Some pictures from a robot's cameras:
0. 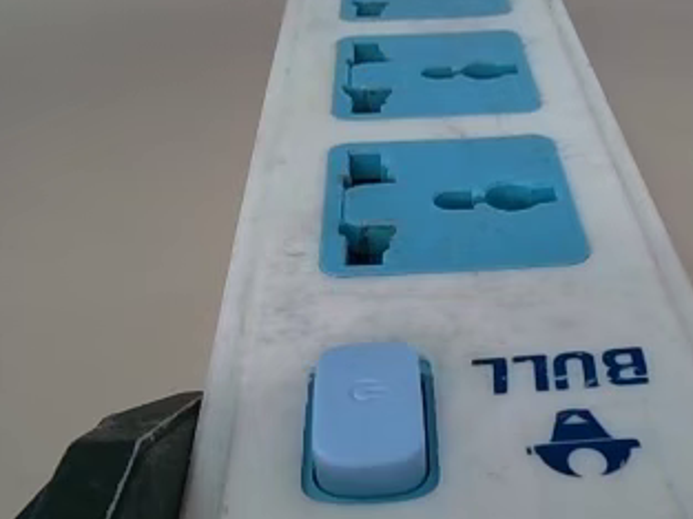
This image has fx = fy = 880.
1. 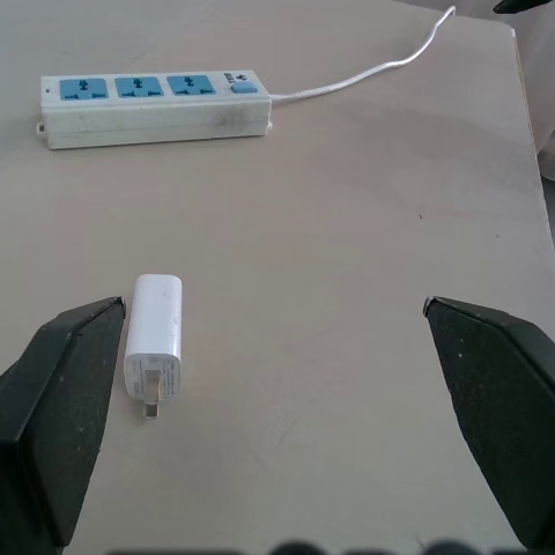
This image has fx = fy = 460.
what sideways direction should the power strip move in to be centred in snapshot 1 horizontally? Right
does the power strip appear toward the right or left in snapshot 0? Right
